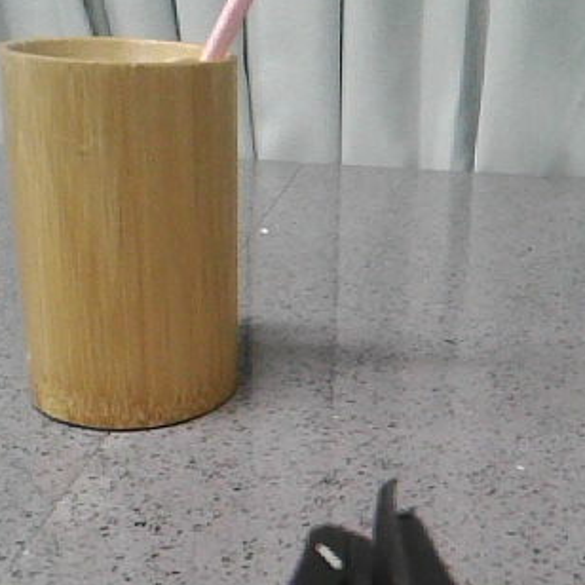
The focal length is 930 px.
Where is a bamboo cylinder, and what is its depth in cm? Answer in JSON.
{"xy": [124, 226], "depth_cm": 31.4}
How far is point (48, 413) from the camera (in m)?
0.35
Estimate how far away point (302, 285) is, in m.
0.49
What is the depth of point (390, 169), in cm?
75.6
